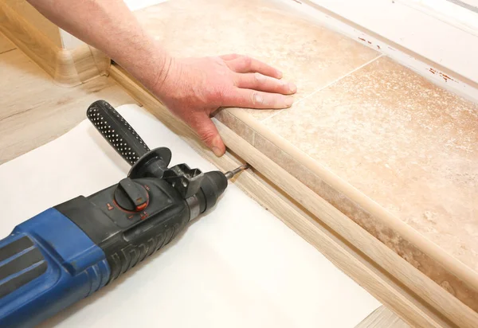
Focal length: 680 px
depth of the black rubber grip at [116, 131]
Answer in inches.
36.9 in
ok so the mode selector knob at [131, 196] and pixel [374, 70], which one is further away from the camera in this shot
Pixel [374, 70]
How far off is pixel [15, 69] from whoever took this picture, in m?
1.196 m
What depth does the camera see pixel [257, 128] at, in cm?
97.2 cm
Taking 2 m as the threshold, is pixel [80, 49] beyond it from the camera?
Nope
